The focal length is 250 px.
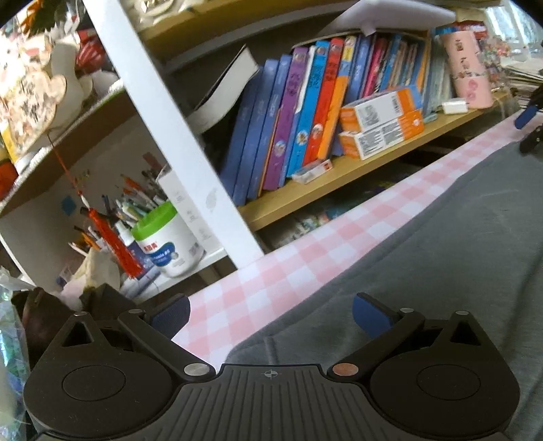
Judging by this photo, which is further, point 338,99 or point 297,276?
point 338,99

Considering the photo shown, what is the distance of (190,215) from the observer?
346 mm

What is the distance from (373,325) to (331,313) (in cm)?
7.3

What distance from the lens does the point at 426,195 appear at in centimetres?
26.3

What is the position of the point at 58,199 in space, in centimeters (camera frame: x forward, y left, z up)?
(45.9, 52.9, 8.7)

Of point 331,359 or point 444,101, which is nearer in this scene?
point 331,359

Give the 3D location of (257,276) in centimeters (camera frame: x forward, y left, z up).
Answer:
(28.5, 1.7, -4.8)

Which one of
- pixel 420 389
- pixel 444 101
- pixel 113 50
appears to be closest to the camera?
pixel 420 389

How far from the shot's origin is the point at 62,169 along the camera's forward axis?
0.402 m

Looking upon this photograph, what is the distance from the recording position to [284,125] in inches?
13.31

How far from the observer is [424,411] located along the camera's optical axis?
0.038 m

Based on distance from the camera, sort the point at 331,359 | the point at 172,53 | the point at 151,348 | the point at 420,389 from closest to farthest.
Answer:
the point at 420,389, the point at 151,348, the point at 331,359, the point at 172,53

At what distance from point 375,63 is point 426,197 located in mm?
243

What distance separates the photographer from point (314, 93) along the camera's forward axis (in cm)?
32.6

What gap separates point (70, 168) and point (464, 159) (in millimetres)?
775

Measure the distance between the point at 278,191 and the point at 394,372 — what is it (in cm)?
32.9

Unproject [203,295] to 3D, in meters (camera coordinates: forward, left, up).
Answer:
(0.300, 0.085, -0.076)

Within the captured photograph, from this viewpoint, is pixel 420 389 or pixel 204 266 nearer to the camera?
pixel 420 389

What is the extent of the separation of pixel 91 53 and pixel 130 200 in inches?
10.85

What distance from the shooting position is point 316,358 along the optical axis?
14.5 cm

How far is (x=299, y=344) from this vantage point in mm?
163

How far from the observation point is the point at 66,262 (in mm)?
409

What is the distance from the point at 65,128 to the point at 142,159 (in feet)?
0.771
